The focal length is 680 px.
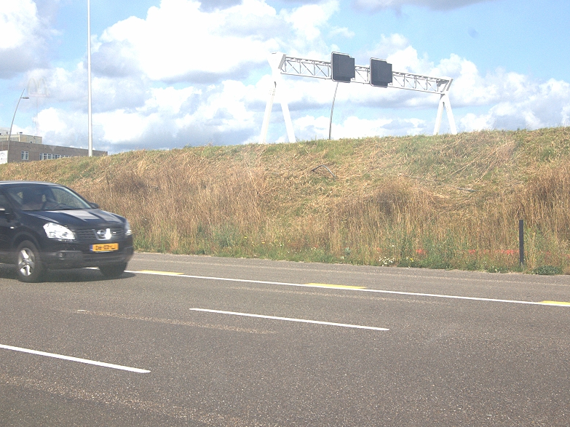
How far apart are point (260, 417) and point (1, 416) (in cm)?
189

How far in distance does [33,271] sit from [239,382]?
7595 millimetres

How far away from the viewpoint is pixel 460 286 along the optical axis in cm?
1238

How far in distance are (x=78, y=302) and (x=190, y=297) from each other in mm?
1677

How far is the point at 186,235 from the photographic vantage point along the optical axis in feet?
74.7

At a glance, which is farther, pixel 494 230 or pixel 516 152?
pixel 516 152

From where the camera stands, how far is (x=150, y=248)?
21.9 meters

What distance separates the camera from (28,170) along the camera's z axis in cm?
4319

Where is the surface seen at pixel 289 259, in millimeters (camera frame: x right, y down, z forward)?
(114, 1233, 18411)

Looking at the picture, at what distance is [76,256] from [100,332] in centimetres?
453

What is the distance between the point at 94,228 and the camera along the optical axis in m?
12.3

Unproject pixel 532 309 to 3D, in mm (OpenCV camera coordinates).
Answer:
(3411, 1327, 9617)

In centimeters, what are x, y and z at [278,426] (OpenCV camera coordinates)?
(-5, 146, 468)

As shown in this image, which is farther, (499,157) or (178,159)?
(178,159)

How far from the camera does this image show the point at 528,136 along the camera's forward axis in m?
27.4

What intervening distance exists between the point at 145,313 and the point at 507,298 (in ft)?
18.2

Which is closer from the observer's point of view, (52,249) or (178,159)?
(52,249)

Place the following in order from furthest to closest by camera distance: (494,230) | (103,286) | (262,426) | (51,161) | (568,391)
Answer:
(51,161) → (494,230) → (103,286) → (568,391) → (262,426)

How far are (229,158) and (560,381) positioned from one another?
28972 mm

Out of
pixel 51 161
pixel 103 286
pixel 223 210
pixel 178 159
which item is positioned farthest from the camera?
pixel 51 161

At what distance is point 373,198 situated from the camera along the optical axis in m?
23.3

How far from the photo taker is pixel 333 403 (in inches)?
204

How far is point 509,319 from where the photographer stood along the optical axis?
878 cm
